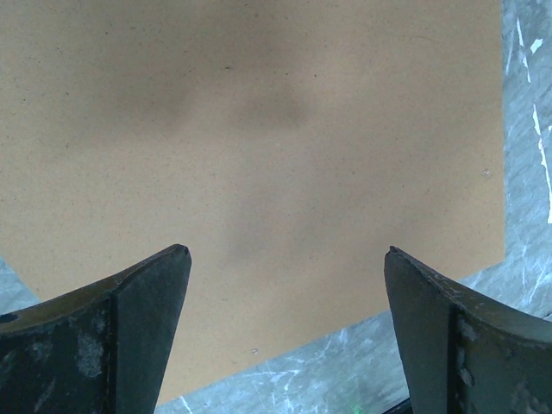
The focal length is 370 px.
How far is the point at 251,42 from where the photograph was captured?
187 mm

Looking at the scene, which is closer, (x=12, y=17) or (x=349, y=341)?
(x=12, y=17)

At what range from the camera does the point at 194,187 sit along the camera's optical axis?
0.705 ft

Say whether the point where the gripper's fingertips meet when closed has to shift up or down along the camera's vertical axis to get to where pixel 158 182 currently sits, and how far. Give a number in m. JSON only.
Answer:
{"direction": "up", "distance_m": 0.032}

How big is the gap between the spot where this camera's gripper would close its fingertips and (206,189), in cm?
8.5

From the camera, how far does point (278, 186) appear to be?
0.22 metres

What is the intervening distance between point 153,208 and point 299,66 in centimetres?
11.3

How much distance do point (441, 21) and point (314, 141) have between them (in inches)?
3.72

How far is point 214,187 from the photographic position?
217 mm

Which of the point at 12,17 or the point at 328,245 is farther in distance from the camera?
the point at 328,245

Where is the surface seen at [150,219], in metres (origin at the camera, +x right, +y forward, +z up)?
(-0.072, 0.219, -0.007)

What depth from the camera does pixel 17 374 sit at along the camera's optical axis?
0.06 m

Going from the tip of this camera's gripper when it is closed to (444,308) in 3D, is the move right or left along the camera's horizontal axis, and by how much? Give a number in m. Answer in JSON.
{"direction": "right", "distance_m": 0.036}

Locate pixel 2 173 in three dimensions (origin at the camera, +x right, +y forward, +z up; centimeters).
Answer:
(-13.7, 19.4, 1.7)

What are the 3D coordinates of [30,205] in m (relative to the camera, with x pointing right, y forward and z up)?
(-0.129, 0.203, 0.001)

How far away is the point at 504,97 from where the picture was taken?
8.95 inches

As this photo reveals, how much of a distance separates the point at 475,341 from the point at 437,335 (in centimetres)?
2.0

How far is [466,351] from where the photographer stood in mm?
74

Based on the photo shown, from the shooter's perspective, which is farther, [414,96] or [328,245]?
[328,245]

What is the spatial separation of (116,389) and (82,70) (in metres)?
0.15

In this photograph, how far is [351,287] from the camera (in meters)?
0.27

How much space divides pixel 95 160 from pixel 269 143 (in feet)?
0.30

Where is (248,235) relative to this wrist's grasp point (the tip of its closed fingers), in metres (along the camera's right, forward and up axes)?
(-0.020, 0.085, 0.000)

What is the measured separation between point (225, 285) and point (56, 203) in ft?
0.36

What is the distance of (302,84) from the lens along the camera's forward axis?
0.20m

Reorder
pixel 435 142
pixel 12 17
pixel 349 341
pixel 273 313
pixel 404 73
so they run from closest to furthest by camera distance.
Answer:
pixel 12 17, pixel 404 73, pixel 435 142, pixel 273 313, pixel 349 341

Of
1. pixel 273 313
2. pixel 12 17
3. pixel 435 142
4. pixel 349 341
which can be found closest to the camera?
pixel 12 17
